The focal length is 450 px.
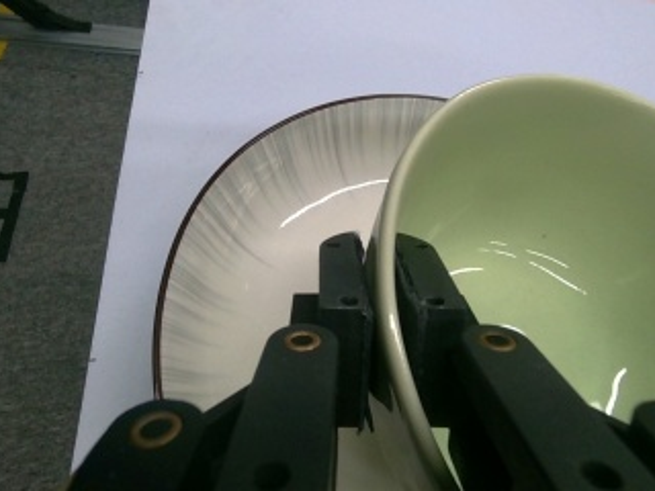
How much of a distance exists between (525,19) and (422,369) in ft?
0.935

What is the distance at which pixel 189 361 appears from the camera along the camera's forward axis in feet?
0.392

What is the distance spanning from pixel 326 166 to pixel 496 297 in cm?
7.5

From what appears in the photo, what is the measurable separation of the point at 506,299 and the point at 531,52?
190 millimetres

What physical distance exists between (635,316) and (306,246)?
10.5 cm

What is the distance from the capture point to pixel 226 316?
0.134 meters

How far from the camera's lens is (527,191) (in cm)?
13.1

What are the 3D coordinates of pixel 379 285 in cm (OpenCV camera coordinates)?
(0.9, 0.7, 7.8)

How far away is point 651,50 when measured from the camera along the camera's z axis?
29.2 centimetres

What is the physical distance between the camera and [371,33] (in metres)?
0.240

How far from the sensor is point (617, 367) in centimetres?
13.7

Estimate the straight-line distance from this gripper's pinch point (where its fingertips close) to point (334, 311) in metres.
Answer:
0.041

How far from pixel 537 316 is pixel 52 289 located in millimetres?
835

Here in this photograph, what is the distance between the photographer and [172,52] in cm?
20.4

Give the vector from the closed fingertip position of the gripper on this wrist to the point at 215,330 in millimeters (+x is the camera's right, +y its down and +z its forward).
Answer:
(-43, 17, 17)

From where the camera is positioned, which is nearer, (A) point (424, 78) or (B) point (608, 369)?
(B) point (608, 369)

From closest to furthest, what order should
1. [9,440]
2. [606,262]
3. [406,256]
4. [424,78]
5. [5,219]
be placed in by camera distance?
[406,256] < [606,262] < [424,78] < [9,440] < [5,219]

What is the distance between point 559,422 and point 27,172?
1.035 metres

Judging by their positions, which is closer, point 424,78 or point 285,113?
point 285,113

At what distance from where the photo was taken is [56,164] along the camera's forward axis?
0.887 m

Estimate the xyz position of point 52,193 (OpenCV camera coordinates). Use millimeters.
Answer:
(-534, -101, 856)

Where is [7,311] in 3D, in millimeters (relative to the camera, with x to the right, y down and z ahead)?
(-538, 112, 740)

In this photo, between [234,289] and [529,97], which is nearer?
[529,97]

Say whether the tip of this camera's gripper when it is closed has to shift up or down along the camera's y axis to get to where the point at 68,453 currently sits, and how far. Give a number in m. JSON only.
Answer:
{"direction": "down", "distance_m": 0.306}

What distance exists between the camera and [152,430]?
0.056m

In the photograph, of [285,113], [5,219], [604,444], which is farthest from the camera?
[5,219]

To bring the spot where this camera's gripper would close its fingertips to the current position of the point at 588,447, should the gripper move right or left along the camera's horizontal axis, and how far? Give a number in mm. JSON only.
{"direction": "right", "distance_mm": 19}
